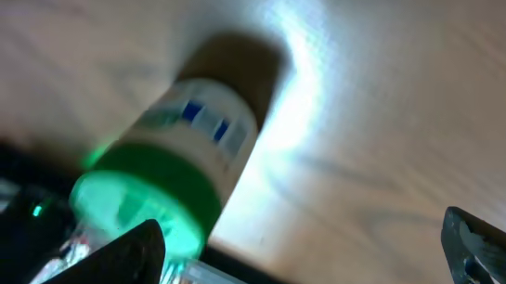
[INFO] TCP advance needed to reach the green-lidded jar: 3.7 cm
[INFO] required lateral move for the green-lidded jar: left
